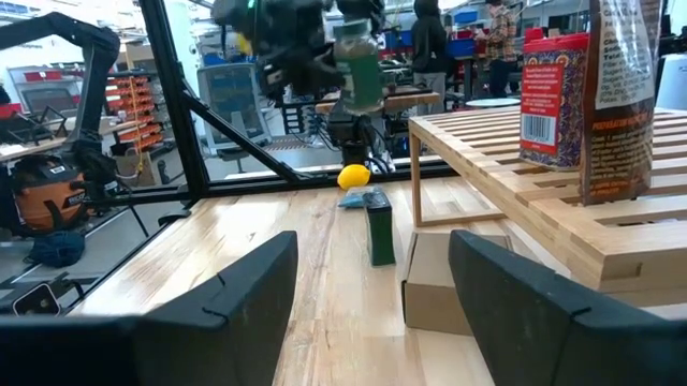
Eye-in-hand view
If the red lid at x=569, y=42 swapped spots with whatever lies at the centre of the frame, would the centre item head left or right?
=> right
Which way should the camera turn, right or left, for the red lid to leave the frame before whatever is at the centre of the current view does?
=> left
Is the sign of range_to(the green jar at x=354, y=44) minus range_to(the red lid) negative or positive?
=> positive
